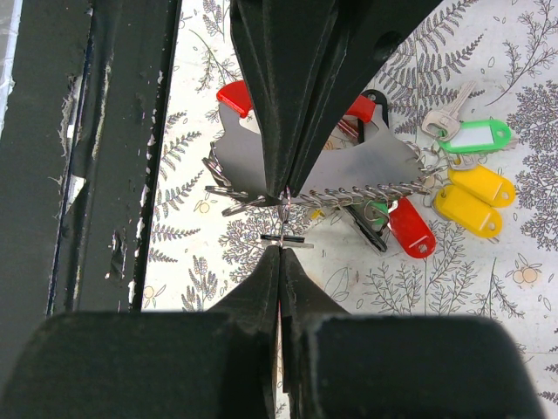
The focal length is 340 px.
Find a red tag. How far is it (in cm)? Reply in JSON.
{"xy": [410, 229], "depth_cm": 23.1}
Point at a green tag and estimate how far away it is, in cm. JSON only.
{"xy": [491, 134], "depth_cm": 23.5}
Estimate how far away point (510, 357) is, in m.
0.032
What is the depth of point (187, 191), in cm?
25.0
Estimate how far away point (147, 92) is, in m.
0.258
